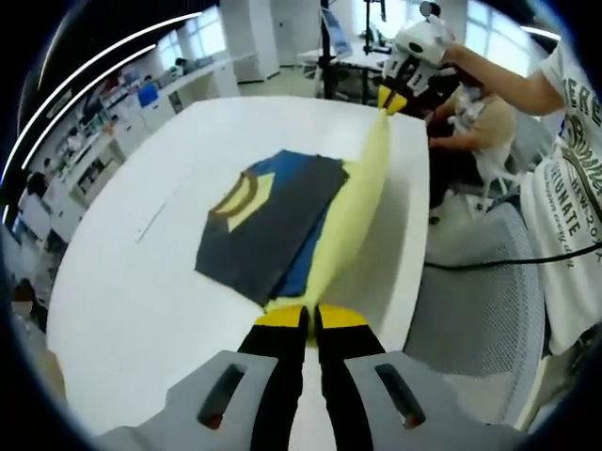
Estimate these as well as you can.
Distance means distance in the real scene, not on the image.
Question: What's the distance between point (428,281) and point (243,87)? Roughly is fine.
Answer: 4267mm

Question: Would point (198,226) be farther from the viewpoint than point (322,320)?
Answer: yes

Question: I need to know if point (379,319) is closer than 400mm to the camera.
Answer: yes

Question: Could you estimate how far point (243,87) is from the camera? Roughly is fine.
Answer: 3143mm

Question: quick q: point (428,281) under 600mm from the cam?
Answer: yes

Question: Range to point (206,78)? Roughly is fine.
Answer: 2079mm

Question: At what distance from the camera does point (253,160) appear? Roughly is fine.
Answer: 462mm

